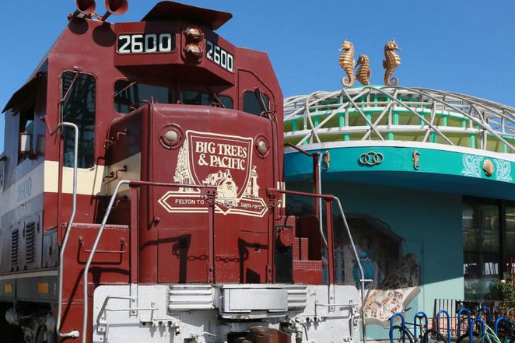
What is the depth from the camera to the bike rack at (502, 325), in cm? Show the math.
Edge pixels: (493, 327), (513, 327)
Physical size across the line of sight ≈ 33.9 cm
Size in the image = 513 − 493 = 20 px
Focal length ≈ 610 px
Depth = focal length × physical size ÷ size in the image = 610 × 33.9 ÷ 20 = 1034.0 cm
